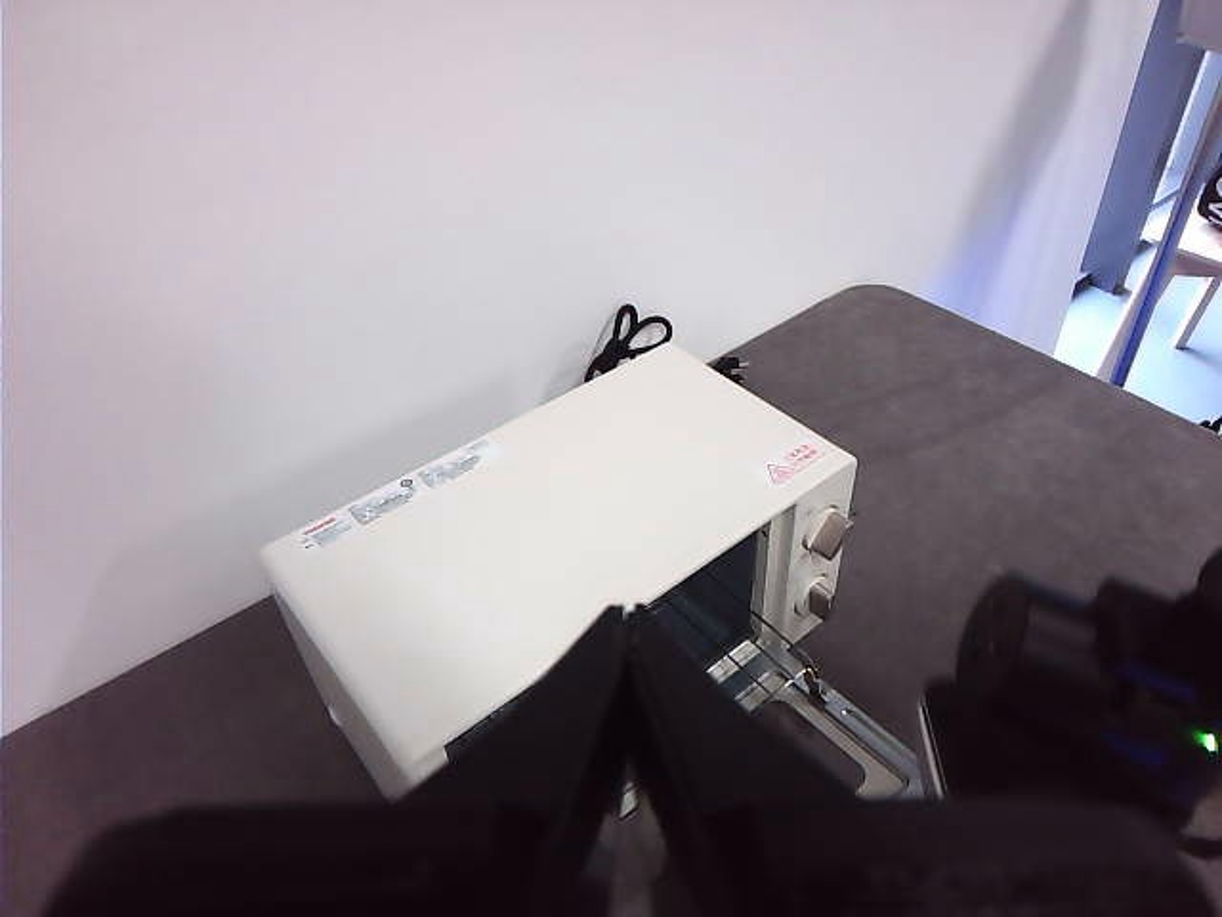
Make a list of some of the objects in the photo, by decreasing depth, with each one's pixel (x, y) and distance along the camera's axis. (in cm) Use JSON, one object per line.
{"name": "black power cord", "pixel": [732, 367], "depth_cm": 105.4}
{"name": "black power cord", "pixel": [627, 325], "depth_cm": 95.0}
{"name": "white toaster oven", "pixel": [419, 606], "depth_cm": 53.3}

